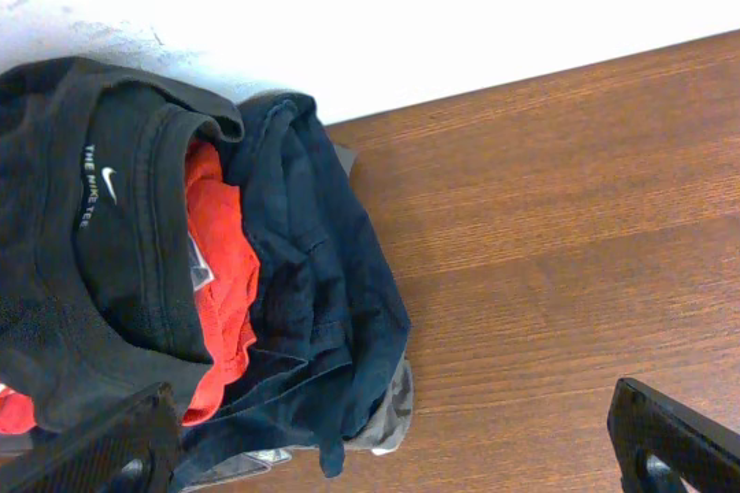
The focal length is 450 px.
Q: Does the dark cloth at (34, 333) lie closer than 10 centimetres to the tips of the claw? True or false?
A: False
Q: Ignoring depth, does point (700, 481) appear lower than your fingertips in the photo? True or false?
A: True
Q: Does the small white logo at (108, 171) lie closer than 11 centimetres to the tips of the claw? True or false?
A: False
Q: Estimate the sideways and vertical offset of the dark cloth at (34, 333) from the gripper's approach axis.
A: 18.0 centimetres to the left; 6.3 centimetres down
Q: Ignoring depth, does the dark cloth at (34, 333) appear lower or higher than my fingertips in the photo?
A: Higher
